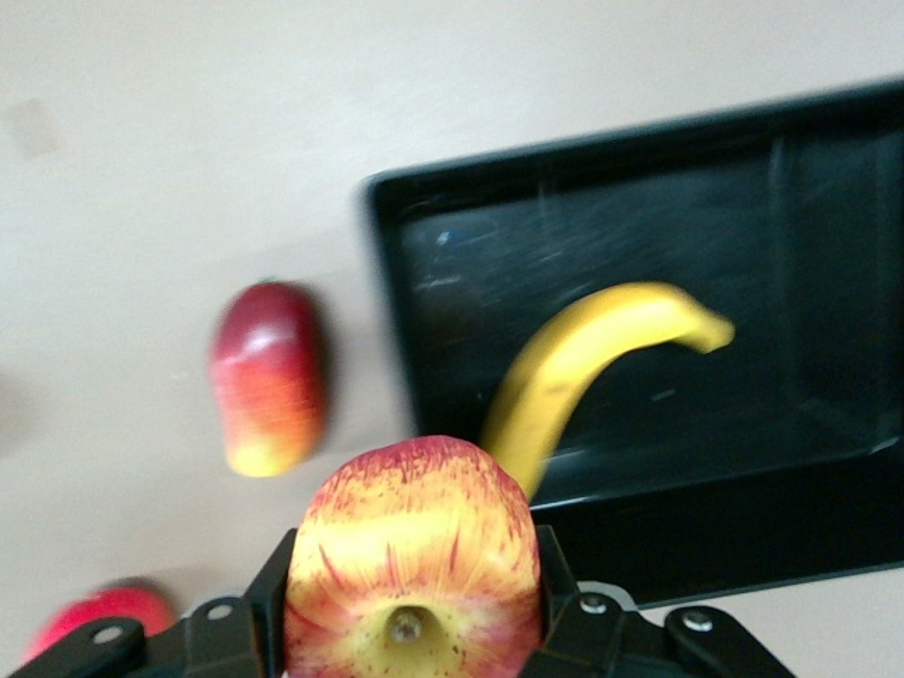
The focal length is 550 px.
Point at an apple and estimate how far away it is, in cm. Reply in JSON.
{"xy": [415, 564], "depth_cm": 11.8}
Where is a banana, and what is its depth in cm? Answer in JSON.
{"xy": [629, 317], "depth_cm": 31.6}
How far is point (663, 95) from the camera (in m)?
0.32
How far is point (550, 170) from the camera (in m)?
0.32
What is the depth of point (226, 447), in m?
0.37
